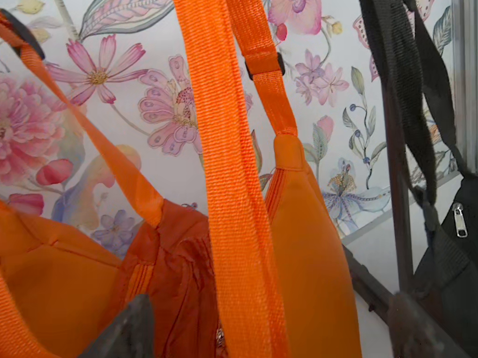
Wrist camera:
Question: would 50mm of forward travel leave the gripper short of the strap at (x=250, y=301)
(Y/N)
Answer: N

Question: How big is the sideways gap from the hand to the strap at (x=250, y=301), and which way, in millimetres? Roughly is fine. Leave out the unit. Count left as positive.
Answer: 10

